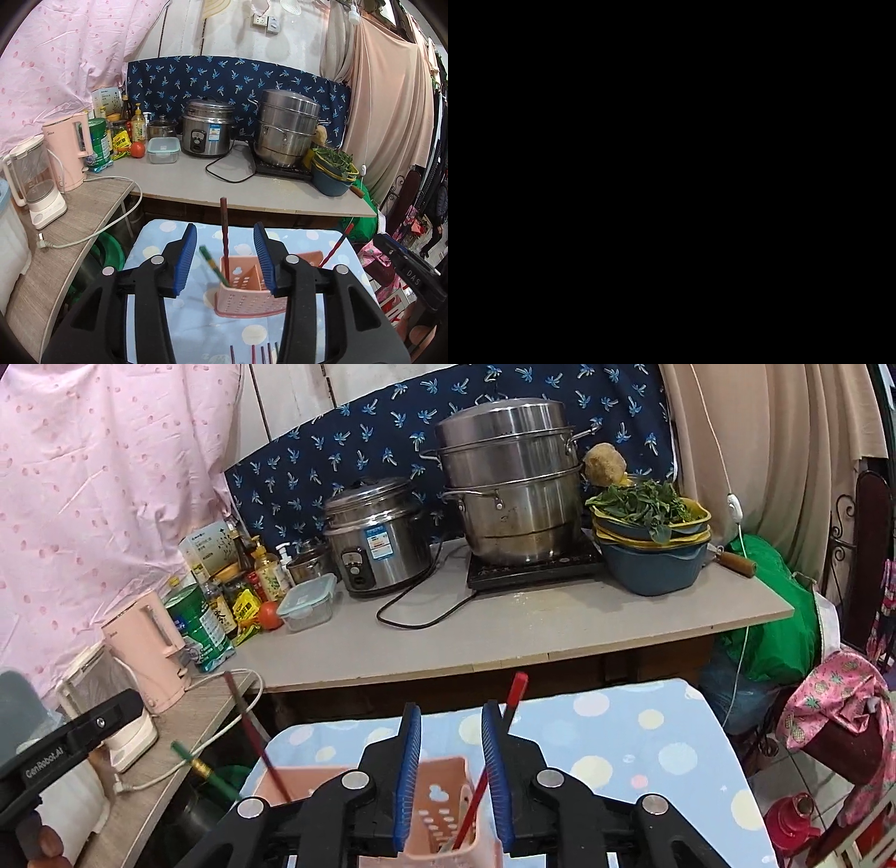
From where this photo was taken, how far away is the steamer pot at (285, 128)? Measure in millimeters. 633
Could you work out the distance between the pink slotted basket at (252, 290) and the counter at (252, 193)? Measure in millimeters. 435
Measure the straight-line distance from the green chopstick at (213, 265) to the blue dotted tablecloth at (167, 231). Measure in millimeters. 317
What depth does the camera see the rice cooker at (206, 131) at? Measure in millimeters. 726
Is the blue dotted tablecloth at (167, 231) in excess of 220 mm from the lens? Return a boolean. true
